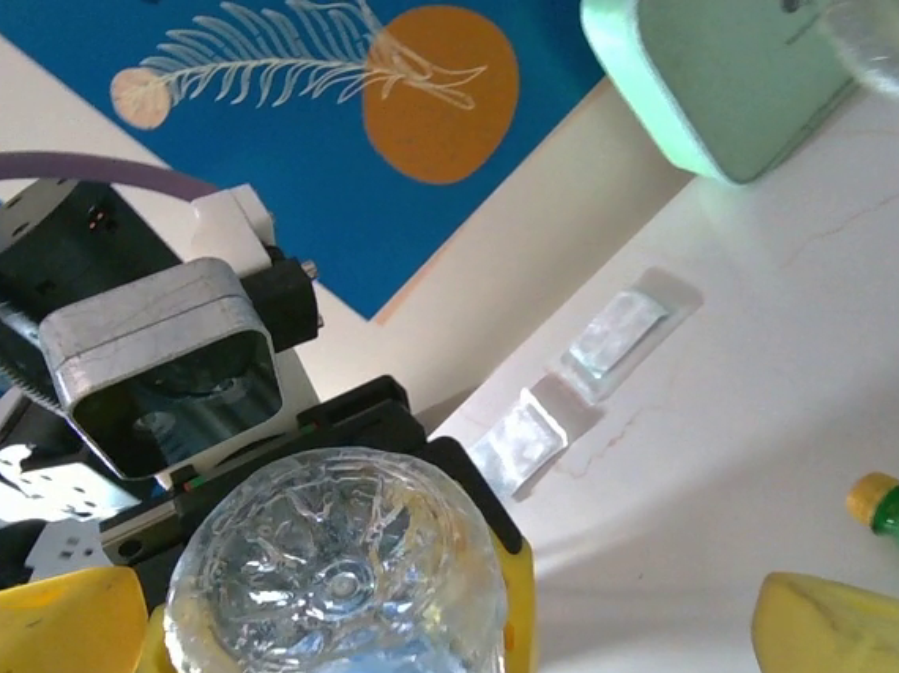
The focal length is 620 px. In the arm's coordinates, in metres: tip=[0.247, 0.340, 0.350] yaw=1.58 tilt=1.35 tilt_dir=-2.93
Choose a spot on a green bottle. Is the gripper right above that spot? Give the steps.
Green bottle: pixel (882, 503)
Going straight down, the gripper lands: below the picture
Gap right in the picture ~ 0.051 m
Gap up in the picture ~ 0.147 m
Picture right, in the arm's axes = (cos(yaw), sin(yaw)) = (cos(1.58), sin(1.58)) = (-0.009, 1.000)
Picture up, in the arm's axes = (-sin(yaw), cos(yaw)) = (-1.000, -0.009)
Move = gap right * picture right + gap up * picture up = 0.051 * (-0.009, 1.000) + 0.147 * (-1.000, -0.009) = (-0.147, 0.050) m
Target = tip + move = (0.247, 0.340) + (-0.147, 0.050) = (0.100, 0.390) m
Length of the move = sqrt((-0.147)**2 + 0.050**2) = 0.155 m
Lined up (within 0.02 m)? 0.155 >= 0.02, so no
